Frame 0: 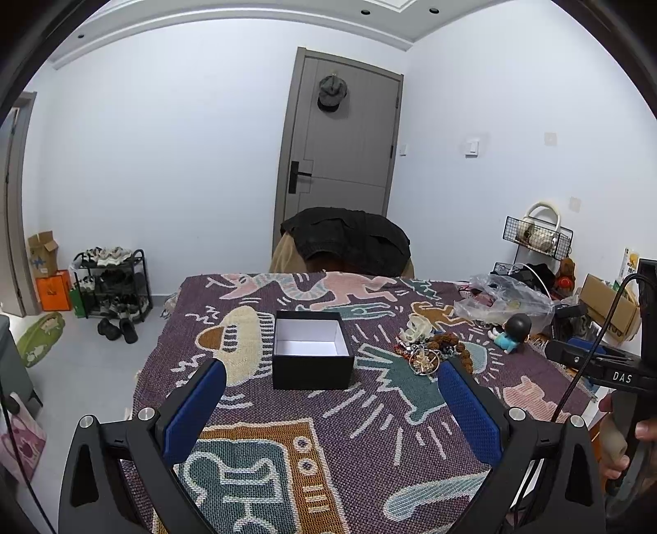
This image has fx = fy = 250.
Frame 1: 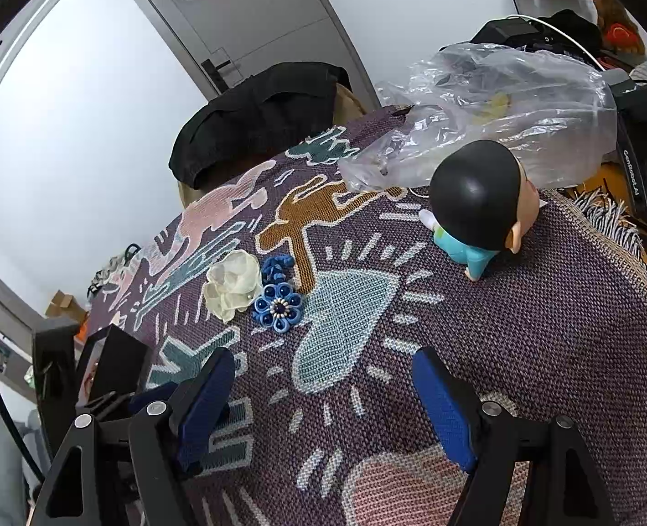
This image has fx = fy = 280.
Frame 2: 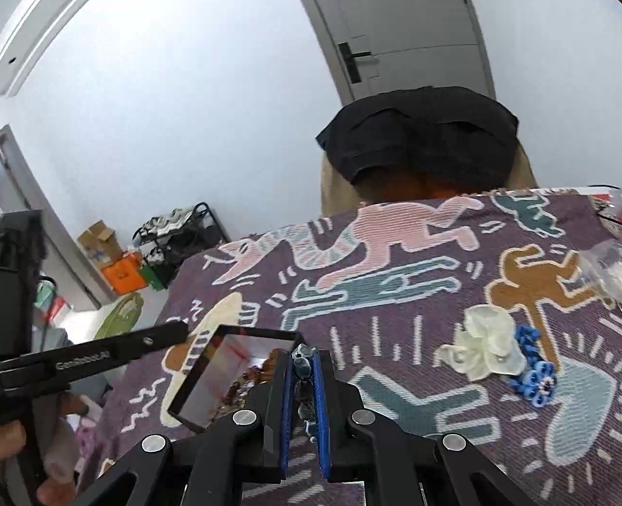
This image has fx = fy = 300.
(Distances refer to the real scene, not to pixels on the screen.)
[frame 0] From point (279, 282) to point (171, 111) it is 166.4 centimetres.
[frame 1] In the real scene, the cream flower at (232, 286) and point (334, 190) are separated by 16.1 centimetres, point to point.
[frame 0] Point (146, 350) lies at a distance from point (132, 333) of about 18.5 centimetres.
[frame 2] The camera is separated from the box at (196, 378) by 26.3 centimetres.
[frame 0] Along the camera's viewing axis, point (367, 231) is 91.6 centimetres out.
